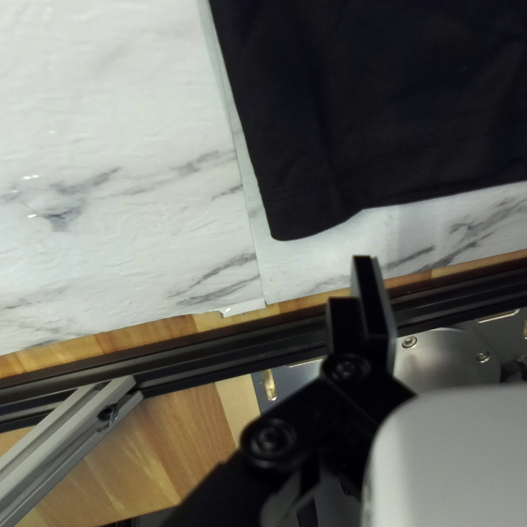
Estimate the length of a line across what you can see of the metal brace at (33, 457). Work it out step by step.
Physical span ≈ 2.6 cm
Edge pixels: (19, 441), (57, 484)
Apparent span = √((57 − 19)² + (484 − 441)²) = 57 px
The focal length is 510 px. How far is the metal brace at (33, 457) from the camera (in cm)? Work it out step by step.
Distance = focal length × physical span ÷ apparent span = 510 × 2.6 ÷ 57 = 23.3 cm
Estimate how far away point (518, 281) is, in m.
0.294
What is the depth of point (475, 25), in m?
0.200
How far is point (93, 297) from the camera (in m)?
0.244
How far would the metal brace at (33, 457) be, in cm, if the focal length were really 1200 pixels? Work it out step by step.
Distance = focal length × physical span ÷ apparent span = 1200 × 2.6 ÷ 57 = 54.7 cm
